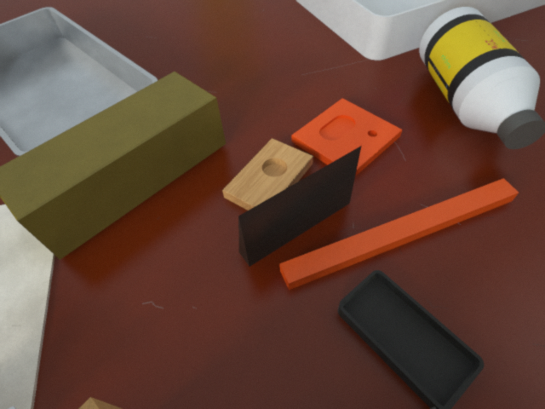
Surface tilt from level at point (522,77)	34°
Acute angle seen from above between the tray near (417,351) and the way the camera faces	36°
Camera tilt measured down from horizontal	53°
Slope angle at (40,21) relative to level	90°
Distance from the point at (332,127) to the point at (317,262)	0.147 m
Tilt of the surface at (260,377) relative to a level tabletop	0°
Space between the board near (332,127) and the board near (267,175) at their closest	0.008 m
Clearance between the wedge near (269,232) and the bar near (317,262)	0.016 m
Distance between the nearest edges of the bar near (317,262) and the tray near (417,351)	0.014 m
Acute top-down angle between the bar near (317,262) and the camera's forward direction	72°
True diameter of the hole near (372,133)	0.009 m
